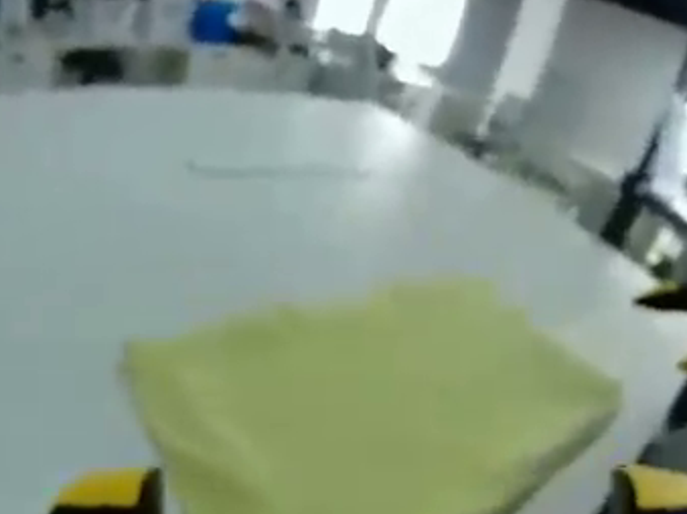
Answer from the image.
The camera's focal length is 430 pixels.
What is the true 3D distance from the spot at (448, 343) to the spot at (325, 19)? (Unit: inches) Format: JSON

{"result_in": 335.8}

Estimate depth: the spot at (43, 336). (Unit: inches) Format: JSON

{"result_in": 10.1}

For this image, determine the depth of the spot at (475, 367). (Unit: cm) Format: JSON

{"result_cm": 35.0}

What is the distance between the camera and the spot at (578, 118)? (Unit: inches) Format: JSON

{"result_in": 178.1}

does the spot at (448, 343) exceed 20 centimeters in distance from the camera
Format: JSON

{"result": true}

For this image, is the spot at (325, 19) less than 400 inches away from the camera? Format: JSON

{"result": true}

